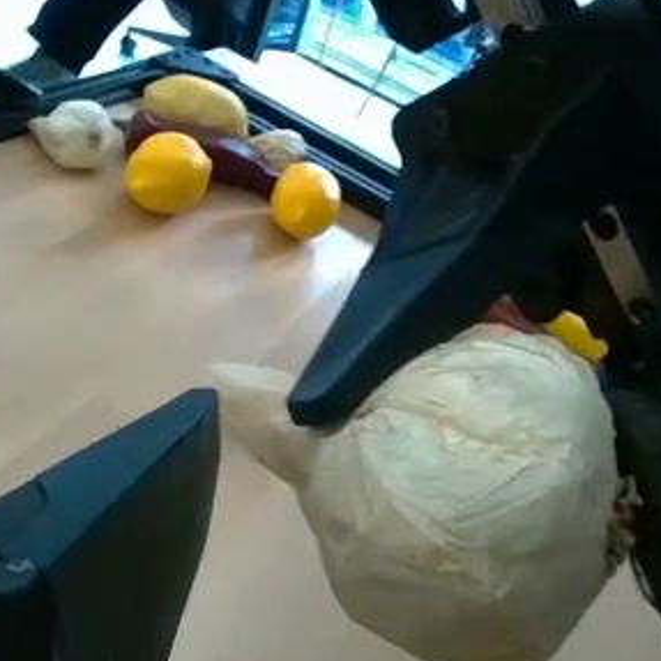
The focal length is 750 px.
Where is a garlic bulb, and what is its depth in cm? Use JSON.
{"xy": [461, 494], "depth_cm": 8.6}
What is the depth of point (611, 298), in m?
0.155
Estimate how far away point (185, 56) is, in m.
0.691
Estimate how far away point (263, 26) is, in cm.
201.0
